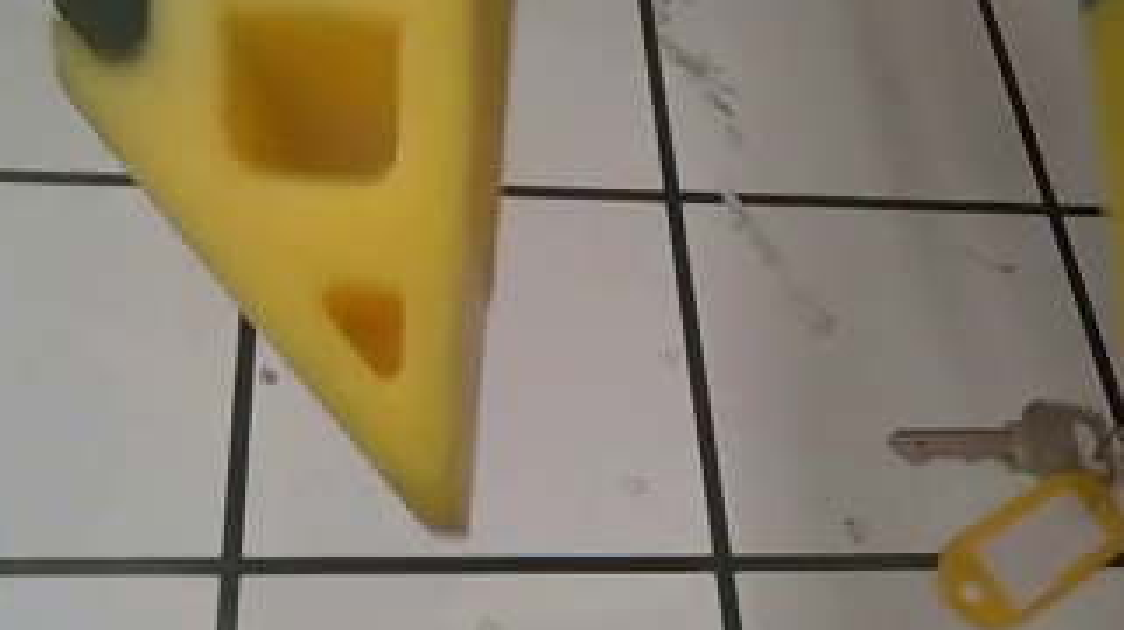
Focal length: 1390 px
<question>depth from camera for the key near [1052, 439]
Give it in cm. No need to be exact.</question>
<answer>Approximately 32 centimeters</answer>
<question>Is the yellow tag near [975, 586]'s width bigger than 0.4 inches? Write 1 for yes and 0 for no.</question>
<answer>1</answer>
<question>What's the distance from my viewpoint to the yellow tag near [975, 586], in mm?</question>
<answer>Approximately 292 millimeters</answer>
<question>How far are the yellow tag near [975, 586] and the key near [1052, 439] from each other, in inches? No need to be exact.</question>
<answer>Approximately 2 inches</answer>
